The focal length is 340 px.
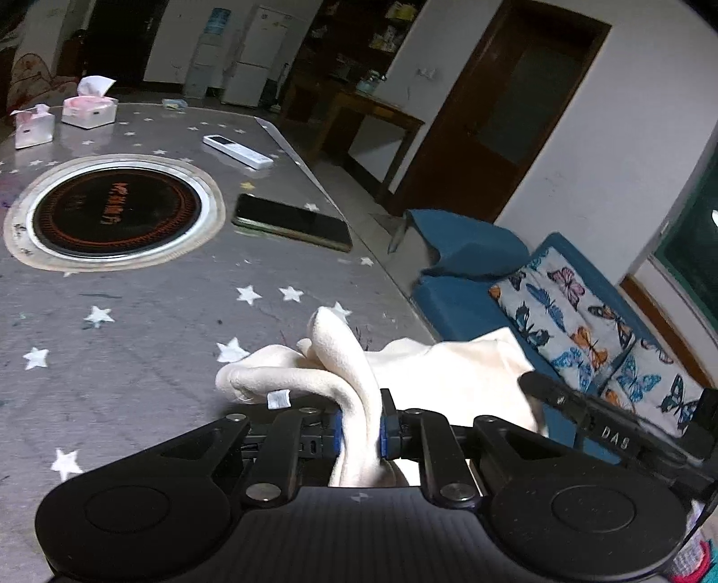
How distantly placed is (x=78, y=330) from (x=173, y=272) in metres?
0.113

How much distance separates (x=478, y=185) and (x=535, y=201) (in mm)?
496

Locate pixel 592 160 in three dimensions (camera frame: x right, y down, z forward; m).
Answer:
(1.196, -0.803, 1.278)

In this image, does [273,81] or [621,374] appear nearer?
[621,374]

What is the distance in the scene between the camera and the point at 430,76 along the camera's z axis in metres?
2.039

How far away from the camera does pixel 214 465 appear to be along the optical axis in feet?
0.217

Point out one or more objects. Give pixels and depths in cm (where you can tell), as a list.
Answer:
- dark phone (292, 221): 42.1 cm
- blue sofa (466, 250): 117.4 cm
- white remote (237, 151): 52.8 cm
- small white label (278, 398)
- cream garment (340, 358): 13.4 cm
- round black cooking plate (117, 210): 31.2 cm

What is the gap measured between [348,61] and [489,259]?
309.9 cm

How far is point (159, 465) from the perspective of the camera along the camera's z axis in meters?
0.061

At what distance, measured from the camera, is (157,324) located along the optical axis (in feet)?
0.773

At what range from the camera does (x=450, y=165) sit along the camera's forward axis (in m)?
2.206

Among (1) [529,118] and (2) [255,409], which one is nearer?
(2) [255,409]

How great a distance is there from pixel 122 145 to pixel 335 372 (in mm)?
603

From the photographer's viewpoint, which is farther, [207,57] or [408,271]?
[207,57]

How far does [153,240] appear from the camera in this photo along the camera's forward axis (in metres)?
0.304

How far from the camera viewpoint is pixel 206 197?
406 millimetres

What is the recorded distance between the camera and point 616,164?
3.846 ft

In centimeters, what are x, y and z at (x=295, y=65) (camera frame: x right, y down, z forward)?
(-89.6, -341.1, 354.1)
